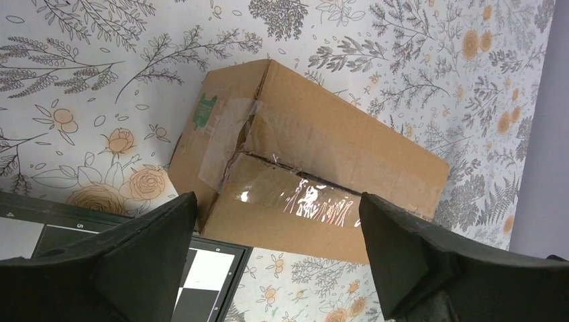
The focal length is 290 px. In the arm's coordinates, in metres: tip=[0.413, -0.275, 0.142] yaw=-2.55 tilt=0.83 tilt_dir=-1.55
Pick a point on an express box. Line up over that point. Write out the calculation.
Express box: at (315, 162)
Going straight down, the gripper lands at: (281, 200)
Offset right in the image ≈ 0.022 m
Offset up in the image ≈ 0.018 m
Image right, in the arm's axes = (cos(yaw), sin(yaw)) = (cos(-2.55), sin(-2.55)) = (-0.830, -0.558)
Image up, in the arm's axes = (-sin(yaw), cos(yaw)) = (0.558, -0.830)
Move = offset right × image right + offset up × image up = 0.022 × (-0.830, -0.558) + 0.018 × (0.558, -0.830) = (-0.008, -0.027) m
New position = tip + move = (0.413, -0.275) + (-0.008, -0.027) = (0.405, -0.302) m
Distance to move = √((-0.008)² + (-0.027)²) = 0.028 m
Lined up to begin with (within 0.02 m)? 0.028 ≥ 0.02, so no
